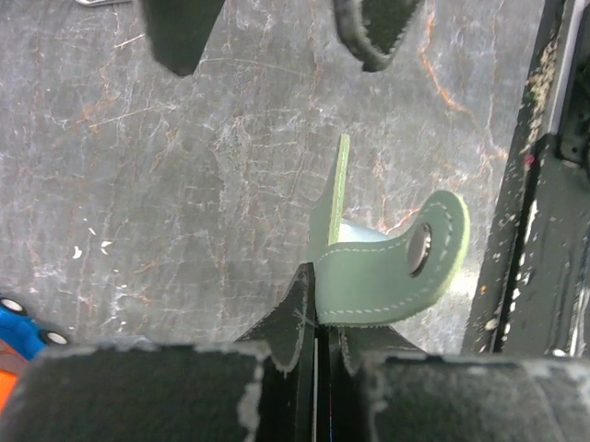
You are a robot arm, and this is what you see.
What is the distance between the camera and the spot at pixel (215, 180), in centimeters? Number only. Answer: 38.2
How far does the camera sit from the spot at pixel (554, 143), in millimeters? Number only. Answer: 387
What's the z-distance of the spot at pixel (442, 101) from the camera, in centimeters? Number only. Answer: 39.9
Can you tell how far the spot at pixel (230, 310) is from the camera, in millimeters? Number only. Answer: 355
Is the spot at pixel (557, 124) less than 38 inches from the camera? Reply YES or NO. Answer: YES.
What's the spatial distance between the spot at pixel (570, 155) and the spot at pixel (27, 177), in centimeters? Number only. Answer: 52.1
